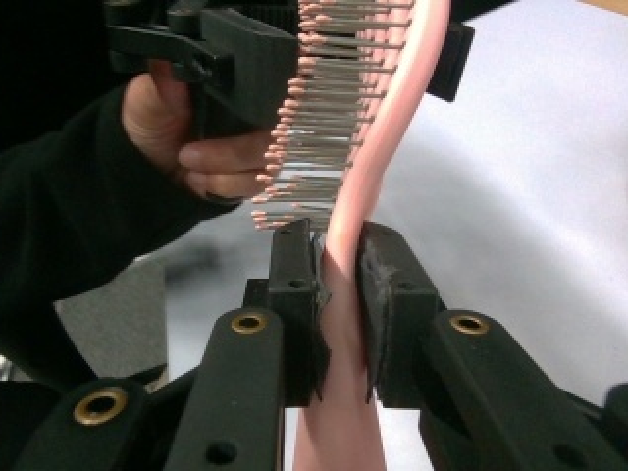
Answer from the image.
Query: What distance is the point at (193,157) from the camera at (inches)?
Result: 7.8 inches
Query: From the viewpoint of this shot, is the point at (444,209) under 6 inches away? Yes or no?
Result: no
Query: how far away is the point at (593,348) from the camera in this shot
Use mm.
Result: 225 millimetres
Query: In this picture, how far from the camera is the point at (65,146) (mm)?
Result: 219 millimetres
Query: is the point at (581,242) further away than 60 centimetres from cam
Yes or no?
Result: no
